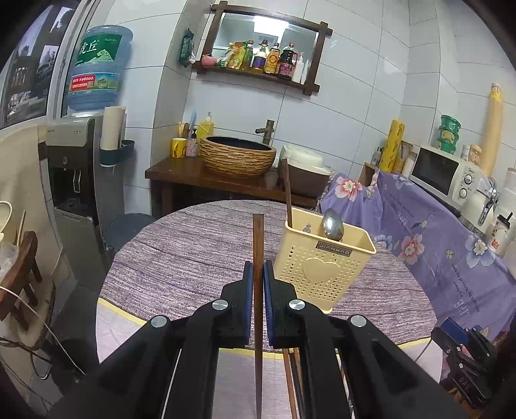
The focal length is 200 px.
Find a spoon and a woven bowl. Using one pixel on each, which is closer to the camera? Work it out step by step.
Spoon: at (332, 223), depth ≈ 30.0 cm
Woven bowl: at (230, 156), depth ≈ 79.7 cm
Comparison: 30.0 < 79.7
Closer to the camera: spoon
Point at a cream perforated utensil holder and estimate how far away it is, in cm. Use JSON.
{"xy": [321, 267], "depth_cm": 27.4}
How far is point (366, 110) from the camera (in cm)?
108.0
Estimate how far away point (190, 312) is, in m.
0.272
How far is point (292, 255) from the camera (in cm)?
27.7
